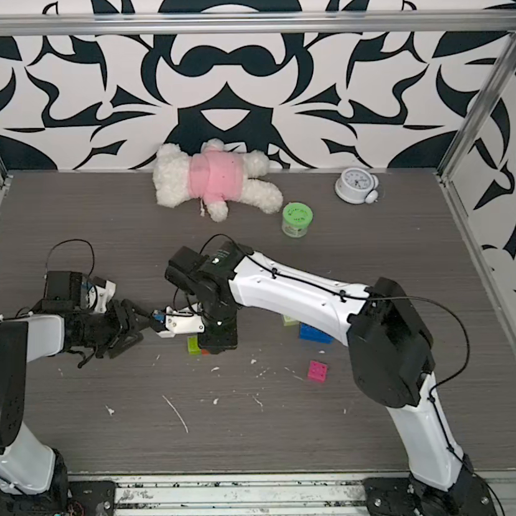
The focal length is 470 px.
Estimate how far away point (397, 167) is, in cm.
127.3
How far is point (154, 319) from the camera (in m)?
0.803
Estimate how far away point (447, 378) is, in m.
0.545
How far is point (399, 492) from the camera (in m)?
0.761
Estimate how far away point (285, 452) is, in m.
0.810
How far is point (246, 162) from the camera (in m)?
1.163
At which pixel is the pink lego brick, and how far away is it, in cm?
(317, 371), 87.9 cm
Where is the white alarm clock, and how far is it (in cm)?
(356, 185), 116.0 cm
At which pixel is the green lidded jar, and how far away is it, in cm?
(296, 216), 107.9 cm
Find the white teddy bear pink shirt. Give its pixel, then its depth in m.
(213, 176), 1.098 m
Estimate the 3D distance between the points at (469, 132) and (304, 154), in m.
0.401
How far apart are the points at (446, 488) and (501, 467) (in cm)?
24.7
